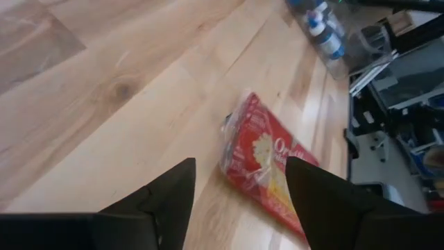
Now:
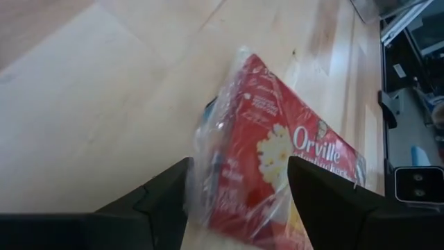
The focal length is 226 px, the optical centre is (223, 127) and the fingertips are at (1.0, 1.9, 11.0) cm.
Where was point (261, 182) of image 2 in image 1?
[254, 161]
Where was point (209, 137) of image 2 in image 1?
[227, 133]
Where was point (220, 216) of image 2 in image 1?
[233, 171]
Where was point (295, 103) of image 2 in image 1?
[277, 123]
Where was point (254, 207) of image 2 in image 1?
[250, 172]
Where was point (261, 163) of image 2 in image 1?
[254, 152]
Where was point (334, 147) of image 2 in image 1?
[301, 155]
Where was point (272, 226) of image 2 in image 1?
[259, 187]
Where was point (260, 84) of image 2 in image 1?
[256, 109]
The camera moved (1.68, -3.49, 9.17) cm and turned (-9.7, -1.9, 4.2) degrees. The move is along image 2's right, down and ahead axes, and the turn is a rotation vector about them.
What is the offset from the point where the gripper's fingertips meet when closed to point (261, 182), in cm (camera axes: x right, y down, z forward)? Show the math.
In image 1: (254, 161)
Lens distortion: small
Corrected for the turn = (254, 161) rotated by (9.7, 1.9, -4.2) degrees = (262, 120)
Parallax in y = 120 - 182 = -62 px
Pixels from centre = 120 - 127 = -7 px
Depth = (focal length * move down - pixels from centre * move ahead) / parallax = (226 * (-3.49) - (-7) * 9.17) / (-62) = (-788.74 - (-64.19)) / (-62) = -724.55 / (-62) = 11.7 cm
Right of the camera = (x - centre x) * depth / focal length = (261 - 223) * 11.7 / 226 = 2.0 cm
Down from the camera = (y - centre y) * depth / focal length = (182 - 127) * 11.7 / 226 = 2.8 cm
From the fingertips = (right, down, depth) - fingertips = (2.0, 2.8, 11.7) - (1.0, 1.9, 11.0) = (1.0, 0.9, 0.7) cm
Between the fingers? maybe
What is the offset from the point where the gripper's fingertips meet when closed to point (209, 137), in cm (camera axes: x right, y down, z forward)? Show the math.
In image 1: (227, 133)
Lens distortion: small
Corrected for the turn = (227, 133) rotated by (9.7, 1.9, -4.2) degrees = (234, 94)
Parallax in y = 94 - 137 = -43 px
Pixels from centre = 94 - 127 = -33 px
Depth = (focal length * move down - pixels from centre * move ahead) / parallax = (226 * (-3.49) - (-33) * 9.17) / (-43) = (-788.74 - (-302.61)) / (-43) = -486.13 / (-43) = 11.3 cm
Right of the camera = (x - centre x) * depth / focal length = (209 - 223) * 11.3 / 226 = -0.7 cm
Down from the camera = (y - centre y) * depth / focal length = (137 - 127) * 11.3 / 226 = 0.5 cm
From the fingertips = (right, down, depth) - fingertips = (-0.7, 0.5, 11.3) - (1.0, 1.9, 11.0) = (-1.7, -1.4, 0.3) cm
Between the fingers? maybe
